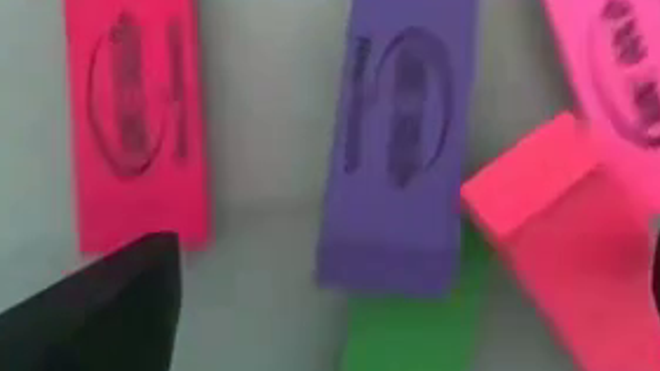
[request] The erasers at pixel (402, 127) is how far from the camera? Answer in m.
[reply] 0.113
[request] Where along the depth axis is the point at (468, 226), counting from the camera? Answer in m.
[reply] 0.117
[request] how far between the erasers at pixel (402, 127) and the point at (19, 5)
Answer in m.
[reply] 0.067
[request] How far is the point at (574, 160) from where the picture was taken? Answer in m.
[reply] 0.109
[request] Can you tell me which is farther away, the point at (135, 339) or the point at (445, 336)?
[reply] point at (445, 336)
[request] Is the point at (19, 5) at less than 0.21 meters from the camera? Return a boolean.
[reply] True
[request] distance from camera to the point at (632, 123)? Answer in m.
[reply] 0.117
